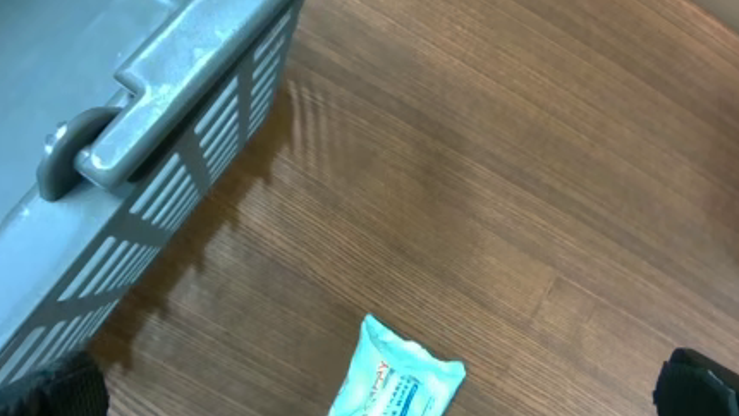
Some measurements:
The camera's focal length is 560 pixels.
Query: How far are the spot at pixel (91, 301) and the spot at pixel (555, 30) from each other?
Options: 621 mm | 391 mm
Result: 391 mm
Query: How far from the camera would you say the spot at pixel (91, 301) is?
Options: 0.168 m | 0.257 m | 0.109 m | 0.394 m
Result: 0.257 m
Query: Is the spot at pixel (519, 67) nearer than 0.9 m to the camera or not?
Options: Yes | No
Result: Yes
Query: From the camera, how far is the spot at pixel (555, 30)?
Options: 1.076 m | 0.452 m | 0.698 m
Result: 0.452 m
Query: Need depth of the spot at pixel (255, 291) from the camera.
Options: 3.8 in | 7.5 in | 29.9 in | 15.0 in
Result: 15.0 in
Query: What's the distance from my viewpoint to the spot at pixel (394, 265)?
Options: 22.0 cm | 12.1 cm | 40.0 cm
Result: 40.0 cm
